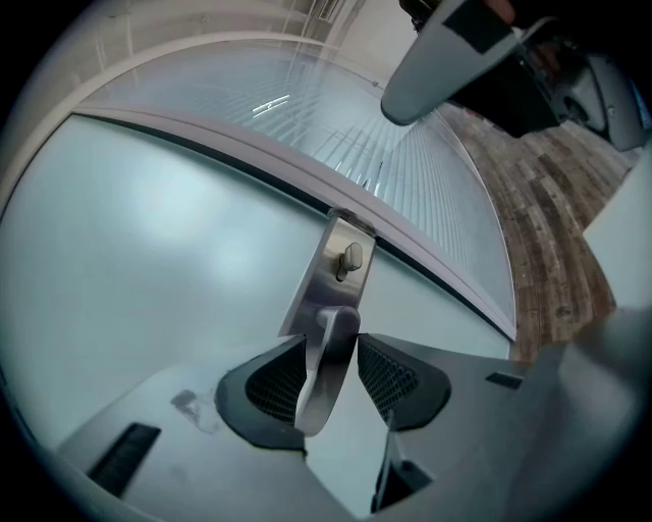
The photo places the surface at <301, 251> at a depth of 19 centimeters.
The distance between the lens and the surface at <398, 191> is 29 centimeters.
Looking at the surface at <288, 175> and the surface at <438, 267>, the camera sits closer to the surface at <288, 175>.
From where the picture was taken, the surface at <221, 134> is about 16 centimeters away.
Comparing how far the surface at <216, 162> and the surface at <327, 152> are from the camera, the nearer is the surface at <216, 162>.
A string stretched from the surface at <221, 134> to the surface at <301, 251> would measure 21 centimeters.
